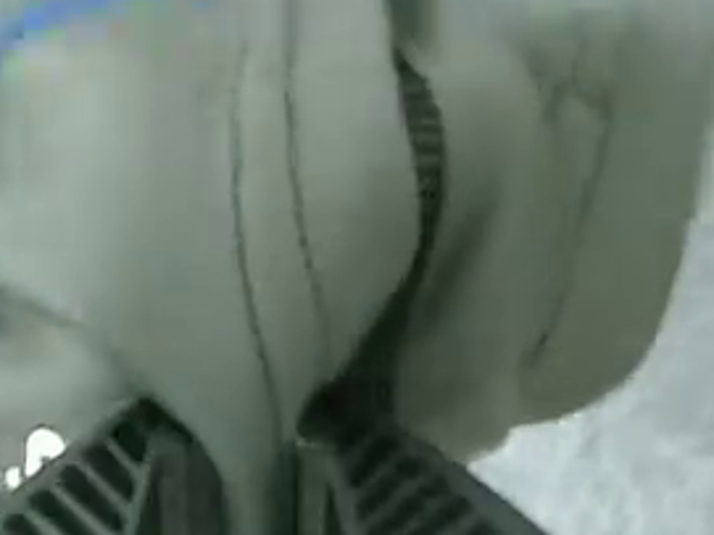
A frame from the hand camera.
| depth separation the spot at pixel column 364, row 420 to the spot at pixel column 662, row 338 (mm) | 109 |
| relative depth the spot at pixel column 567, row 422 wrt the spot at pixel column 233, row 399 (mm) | 114 |
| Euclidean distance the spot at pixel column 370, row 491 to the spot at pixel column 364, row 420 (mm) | 12 |
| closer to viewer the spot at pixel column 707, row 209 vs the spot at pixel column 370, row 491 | spot at pixel column 370, row 491 |
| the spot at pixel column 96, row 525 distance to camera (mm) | 105 |
